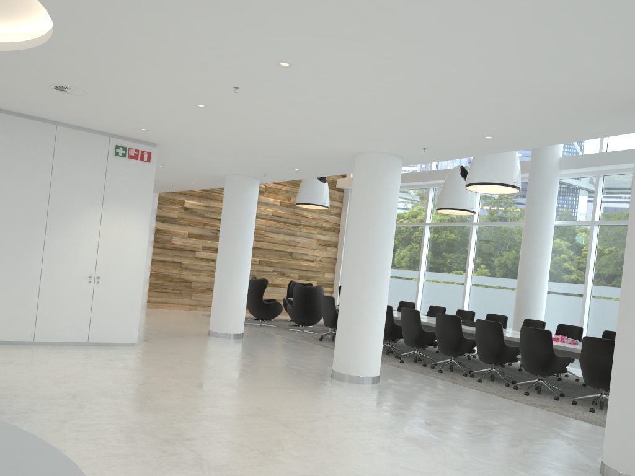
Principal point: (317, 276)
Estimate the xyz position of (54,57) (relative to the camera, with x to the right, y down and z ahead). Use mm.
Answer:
(-2396, -1992, 5005)

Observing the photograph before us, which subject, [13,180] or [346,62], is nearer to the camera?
[346,62]

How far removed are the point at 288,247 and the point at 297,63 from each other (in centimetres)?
1258

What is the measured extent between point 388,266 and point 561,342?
3.34 m

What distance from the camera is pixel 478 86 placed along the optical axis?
4595mm

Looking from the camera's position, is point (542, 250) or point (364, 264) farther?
point (542, 250)

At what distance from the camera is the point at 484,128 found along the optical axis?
5.76m

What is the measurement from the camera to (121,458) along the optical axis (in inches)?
148

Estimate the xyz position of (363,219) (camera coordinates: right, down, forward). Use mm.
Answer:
(610, -763, 7357)

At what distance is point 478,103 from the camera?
502 cm

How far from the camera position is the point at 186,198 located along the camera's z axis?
49.6 ft

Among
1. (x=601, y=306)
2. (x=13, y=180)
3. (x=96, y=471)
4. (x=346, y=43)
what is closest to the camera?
(x=96, y=471)

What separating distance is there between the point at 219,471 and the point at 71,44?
3693 millimetres

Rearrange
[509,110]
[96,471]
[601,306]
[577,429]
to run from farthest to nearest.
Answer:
1. [601,306]
2. [577,429]
3. [509,110]
4. [96,471]

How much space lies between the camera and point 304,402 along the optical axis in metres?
5.95

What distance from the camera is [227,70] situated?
4.86 m

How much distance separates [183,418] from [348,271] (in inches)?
131

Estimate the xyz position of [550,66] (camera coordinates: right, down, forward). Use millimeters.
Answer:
(1715, -1544, 4039)

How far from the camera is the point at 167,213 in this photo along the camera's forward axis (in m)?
14.8

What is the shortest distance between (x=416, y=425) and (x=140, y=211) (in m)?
5.21

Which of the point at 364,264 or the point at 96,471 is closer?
the point at 96,471

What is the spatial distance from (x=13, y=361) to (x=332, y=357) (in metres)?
4.83

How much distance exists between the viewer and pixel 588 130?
17.9 feet
